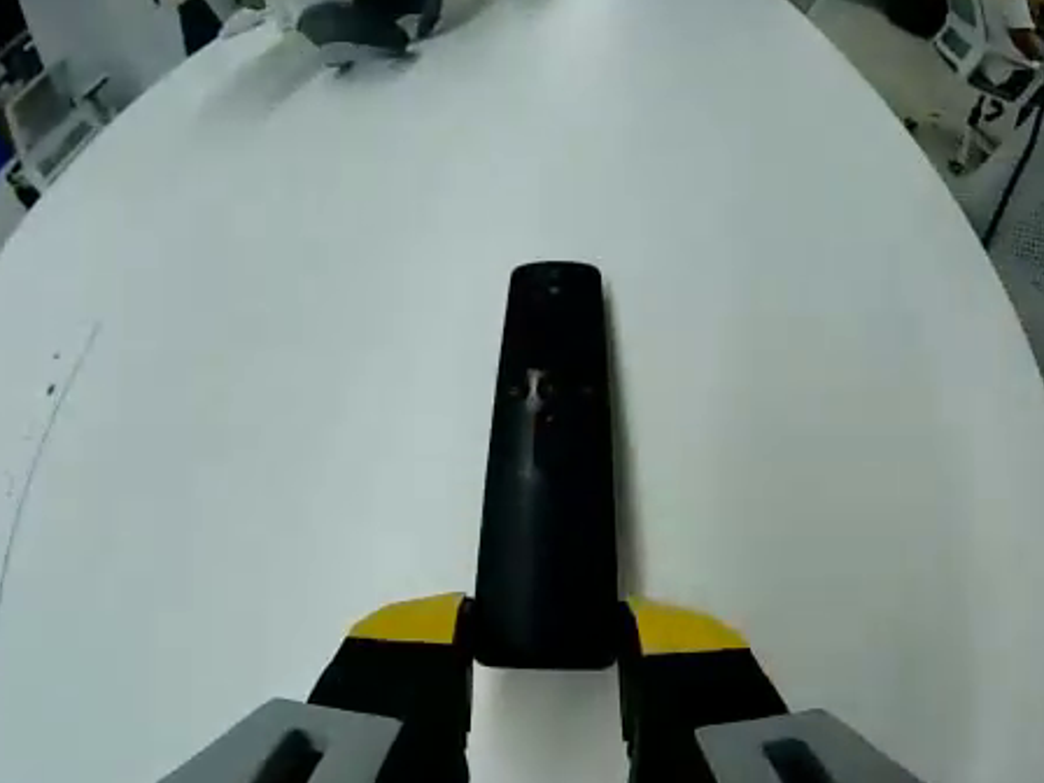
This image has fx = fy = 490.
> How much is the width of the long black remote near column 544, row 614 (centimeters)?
3.3 centimeters
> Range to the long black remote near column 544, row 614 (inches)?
4.1 inches
